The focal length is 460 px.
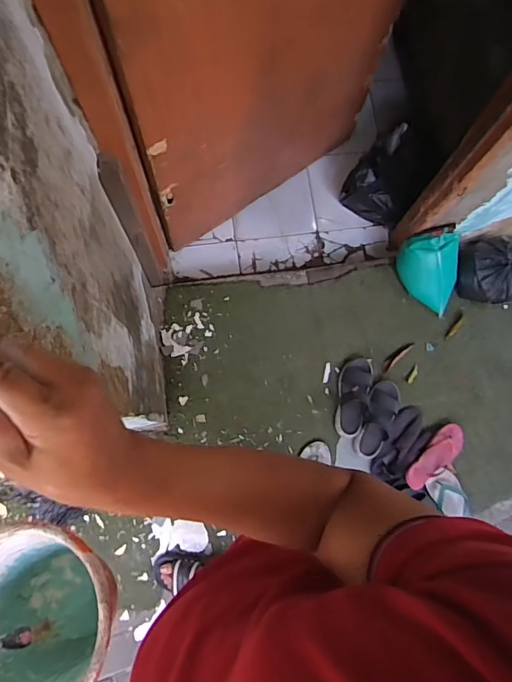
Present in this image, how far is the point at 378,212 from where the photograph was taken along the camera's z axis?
166.3 centimetres

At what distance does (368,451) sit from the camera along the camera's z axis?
143.4 centimetres

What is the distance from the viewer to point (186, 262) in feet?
5.31

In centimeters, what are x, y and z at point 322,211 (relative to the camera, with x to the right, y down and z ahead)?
(24.6, -47.9, 169.8)

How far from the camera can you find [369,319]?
5.026ft

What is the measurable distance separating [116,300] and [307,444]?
2.657 ft

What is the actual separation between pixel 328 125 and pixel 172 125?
0.68 meters

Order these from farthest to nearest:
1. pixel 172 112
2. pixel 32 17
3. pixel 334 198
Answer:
pixel 334 198
pixel 172 112
pixel 32 17

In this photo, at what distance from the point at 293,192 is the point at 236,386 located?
2.517ft

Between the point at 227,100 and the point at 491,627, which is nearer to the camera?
the point at 491,627

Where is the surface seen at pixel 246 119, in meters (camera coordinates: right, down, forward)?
(-0.023, -0.554, 1.154)

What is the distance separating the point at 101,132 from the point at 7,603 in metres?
0.81

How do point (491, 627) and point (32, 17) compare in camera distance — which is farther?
point (32, 17)

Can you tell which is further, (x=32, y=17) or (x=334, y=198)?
(x=334, y=198)

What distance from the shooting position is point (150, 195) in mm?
1193

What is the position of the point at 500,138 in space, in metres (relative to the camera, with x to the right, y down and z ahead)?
(0.548, -0.453, 1.032)

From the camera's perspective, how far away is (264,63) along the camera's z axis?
3.337ft

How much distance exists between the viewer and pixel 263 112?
117.3 cm

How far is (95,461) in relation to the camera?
0.28m

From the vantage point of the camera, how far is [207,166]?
4.061ft

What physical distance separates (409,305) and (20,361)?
143.7 cm

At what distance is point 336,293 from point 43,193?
1093mm

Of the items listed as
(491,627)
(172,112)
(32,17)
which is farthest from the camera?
(172,112)
